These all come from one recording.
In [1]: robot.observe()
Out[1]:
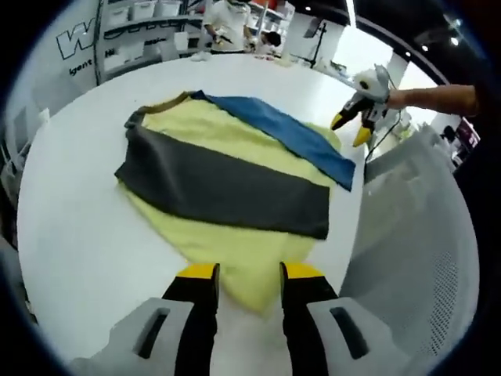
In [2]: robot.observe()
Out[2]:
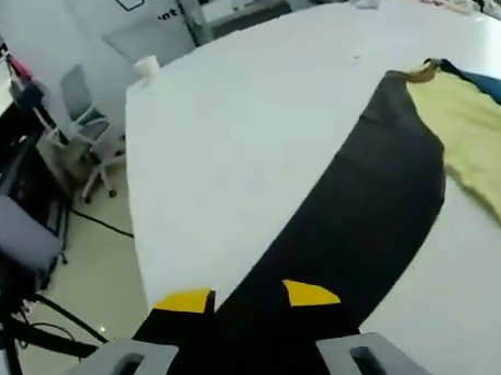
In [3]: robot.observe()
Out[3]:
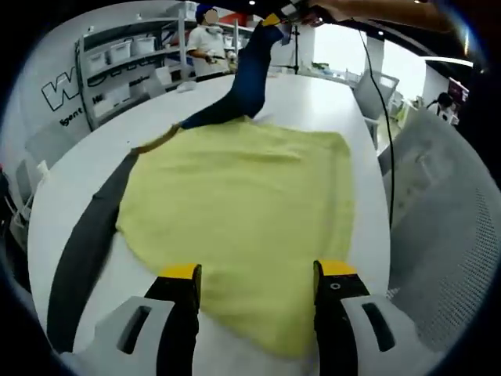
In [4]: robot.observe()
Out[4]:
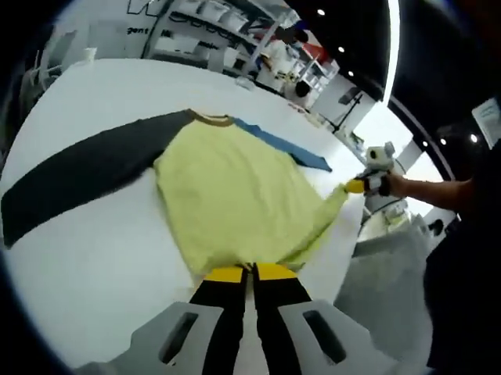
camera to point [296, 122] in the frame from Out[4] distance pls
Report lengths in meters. Looks like 0.956 meters.
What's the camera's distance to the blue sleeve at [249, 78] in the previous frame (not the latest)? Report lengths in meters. Estimated at 0.328 meters.
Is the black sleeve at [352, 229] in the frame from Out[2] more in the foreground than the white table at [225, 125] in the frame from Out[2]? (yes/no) yes
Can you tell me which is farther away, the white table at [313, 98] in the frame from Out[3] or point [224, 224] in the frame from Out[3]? The white table at [313, 98] in the frame from Out[3] is further away.
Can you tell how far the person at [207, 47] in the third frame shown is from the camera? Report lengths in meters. That's 1.113 meters.
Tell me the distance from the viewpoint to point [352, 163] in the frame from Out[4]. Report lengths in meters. It's about 1.160 meters away.
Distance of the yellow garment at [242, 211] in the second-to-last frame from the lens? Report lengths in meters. Approximately 0.181 meters.
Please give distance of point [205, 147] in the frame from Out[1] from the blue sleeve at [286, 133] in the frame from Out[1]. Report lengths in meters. I get 0.152 meters.
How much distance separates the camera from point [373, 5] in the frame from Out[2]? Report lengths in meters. It's roughly 0.681 meters from the lens.
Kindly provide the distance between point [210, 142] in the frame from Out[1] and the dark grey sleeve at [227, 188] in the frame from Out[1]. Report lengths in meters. Looks like 0.100 meters.
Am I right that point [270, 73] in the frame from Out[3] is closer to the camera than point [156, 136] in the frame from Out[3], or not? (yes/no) no
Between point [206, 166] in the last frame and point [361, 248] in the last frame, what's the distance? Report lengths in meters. That's roughly 0.413 meters.
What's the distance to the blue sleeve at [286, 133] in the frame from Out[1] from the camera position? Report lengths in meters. Somewhere near 0.299 meters.
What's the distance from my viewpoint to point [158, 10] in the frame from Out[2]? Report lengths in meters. About 1.695 meters.
